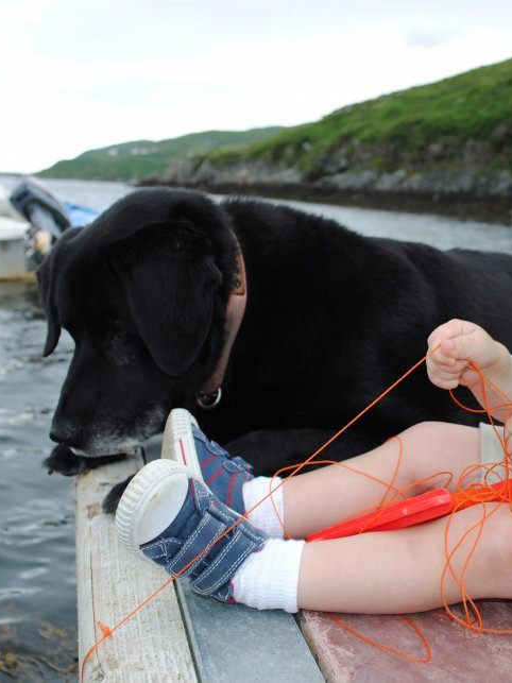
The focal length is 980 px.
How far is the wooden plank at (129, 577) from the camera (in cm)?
80.3
